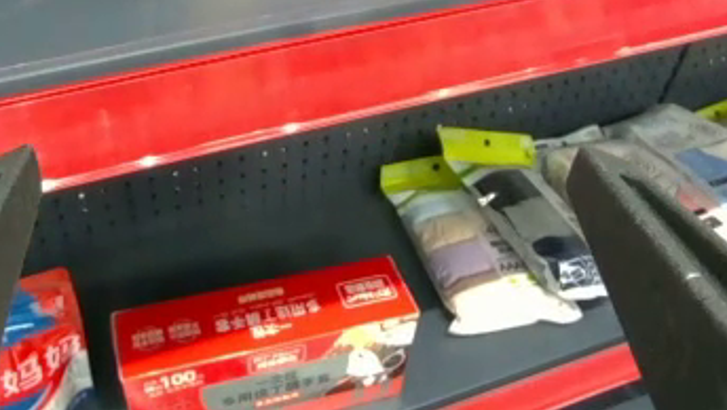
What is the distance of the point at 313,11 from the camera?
29.2 centimetres

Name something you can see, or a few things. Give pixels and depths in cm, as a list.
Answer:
- red rectangular carton (263,351): 51.3 cm

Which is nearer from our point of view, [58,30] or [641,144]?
[58,30]

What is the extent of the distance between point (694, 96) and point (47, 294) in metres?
0.853

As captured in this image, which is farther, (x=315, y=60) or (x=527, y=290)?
(x=527, y=290)

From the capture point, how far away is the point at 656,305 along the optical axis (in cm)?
11.1

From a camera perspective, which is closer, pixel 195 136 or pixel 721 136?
pixel 195 136

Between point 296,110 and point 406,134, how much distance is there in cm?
50.9

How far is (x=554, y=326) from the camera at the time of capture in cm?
70.5

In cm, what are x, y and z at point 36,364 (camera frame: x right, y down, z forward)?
(-25.1, 12.3, 49.7)

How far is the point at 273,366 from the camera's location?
1.734 ft

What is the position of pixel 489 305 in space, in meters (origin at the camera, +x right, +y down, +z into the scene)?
(0.115, 0.096, 0.684)

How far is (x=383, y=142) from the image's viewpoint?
79.3 centimetres

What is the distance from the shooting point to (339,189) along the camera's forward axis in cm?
80.1

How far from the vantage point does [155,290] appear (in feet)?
2.245

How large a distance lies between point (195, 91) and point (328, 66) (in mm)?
59

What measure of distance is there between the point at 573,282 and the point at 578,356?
69 millimetres

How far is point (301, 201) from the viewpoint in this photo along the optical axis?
0.789m
